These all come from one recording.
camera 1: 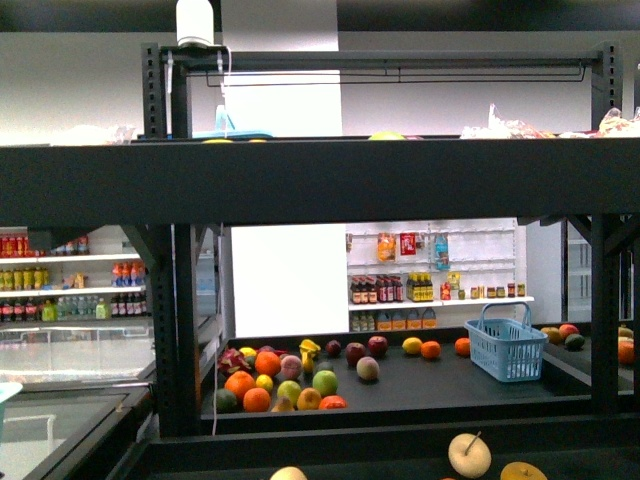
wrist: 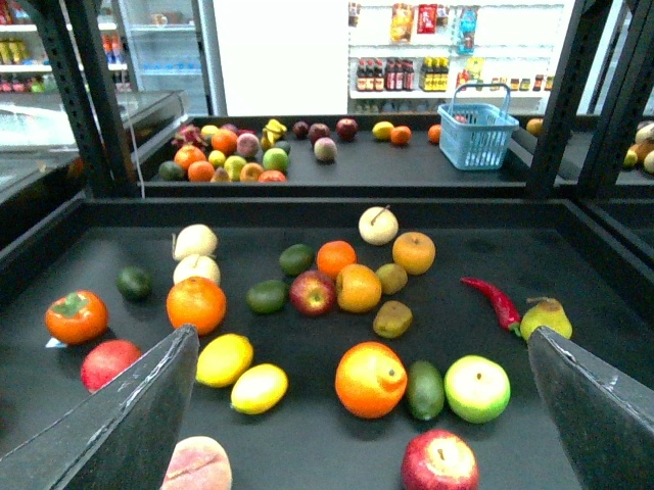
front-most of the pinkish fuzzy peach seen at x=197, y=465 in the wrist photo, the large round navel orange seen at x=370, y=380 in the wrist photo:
The pinkish fuzzy peach.
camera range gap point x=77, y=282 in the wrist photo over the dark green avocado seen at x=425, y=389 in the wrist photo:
28.1 cm.
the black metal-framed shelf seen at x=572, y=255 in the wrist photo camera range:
87.6 cm.
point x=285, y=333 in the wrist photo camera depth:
68.6 cm.
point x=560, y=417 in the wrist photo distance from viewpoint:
9.0 cm.
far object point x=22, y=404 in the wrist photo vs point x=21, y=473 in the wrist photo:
Point x=22, y=404 in the wrist photo.
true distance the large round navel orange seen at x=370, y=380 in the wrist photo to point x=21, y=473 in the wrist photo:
47.9 cm.
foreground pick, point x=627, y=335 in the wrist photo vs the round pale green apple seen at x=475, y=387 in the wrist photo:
The round pale green apple seen at x=475, y=387 in the wrist photo.
